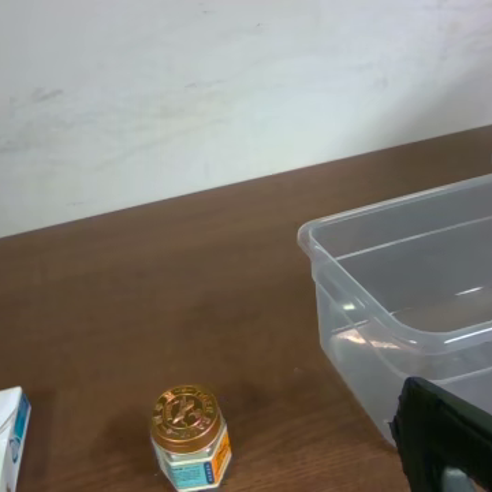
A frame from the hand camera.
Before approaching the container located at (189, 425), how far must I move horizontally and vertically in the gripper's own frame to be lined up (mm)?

2 to the right; 117 down

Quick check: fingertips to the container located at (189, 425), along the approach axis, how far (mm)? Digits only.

99

